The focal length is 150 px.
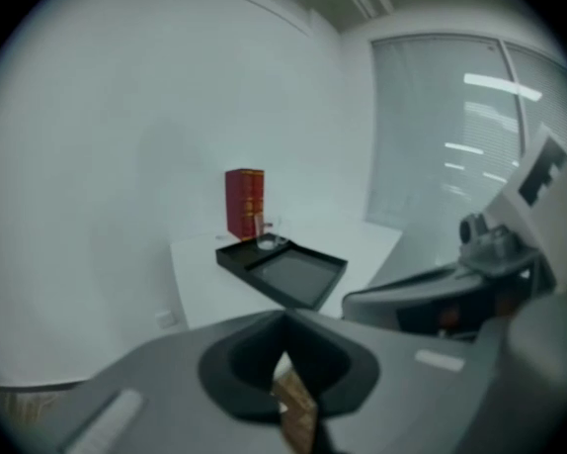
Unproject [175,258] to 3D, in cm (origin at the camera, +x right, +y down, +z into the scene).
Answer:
(-33.6, 9.4, 39.5)

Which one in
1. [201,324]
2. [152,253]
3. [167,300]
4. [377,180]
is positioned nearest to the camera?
[201,324]

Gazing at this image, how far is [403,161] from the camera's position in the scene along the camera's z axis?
2.673 ft

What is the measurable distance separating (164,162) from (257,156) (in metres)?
0.406

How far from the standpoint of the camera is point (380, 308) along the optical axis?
7.2 cm

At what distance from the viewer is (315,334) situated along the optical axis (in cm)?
6.7

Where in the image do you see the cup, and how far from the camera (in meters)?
(268, 232), 0.442 meters

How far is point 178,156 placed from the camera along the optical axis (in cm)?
46.2

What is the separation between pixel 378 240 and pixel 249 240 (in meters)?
0.606

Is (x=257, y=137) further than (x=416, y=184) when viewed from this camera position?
No

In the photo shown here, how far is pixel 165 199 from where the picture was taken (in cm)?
46.7

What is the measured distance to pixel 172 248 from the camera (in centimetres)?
45.8

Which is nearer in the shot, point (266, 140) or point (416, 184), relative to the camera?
point (266, 140)

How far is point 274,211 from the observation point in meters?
0.842

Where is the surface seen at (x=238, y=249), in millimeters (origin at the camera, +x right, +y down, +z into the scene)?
(-134, 67, 428)

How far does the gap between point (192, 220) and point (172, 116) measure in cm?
41.1

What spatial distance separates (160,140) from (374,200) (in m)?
1.280

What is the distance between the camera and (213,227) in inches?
24.69
